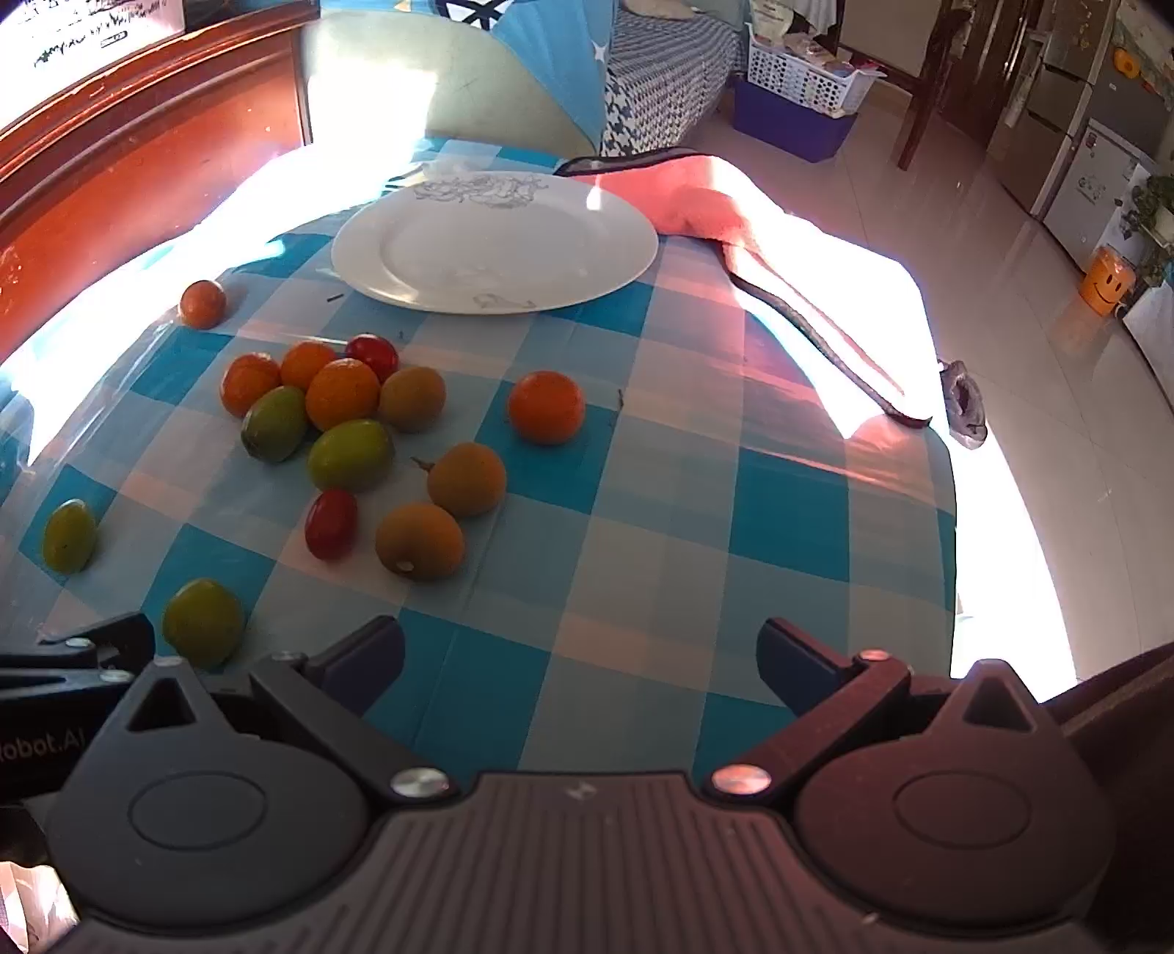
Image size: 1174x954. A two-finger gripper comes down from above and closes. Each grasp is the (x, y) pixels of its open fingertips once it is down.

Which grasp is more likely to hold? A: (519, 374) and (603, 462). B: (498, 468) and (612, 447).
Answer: A

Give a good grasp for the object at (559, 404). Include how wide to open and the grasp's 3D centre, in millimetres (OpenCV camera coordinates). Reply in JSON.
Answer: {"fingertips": [[484, 419], [607, 426]], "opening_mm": 53, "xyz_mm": [-14, -30, 234]}

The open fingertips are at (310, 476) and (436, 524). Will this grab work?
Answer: No

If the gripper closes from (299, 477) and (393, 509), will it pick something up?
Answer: Yes

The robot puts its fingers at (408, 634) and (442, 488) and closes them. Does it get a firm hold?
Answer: Yes

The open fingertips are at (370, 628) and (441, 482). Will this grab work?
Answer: Yes

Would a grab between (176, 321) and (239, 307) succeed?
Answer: Yes

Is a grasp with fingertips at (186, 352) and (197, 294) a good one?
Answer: Yes

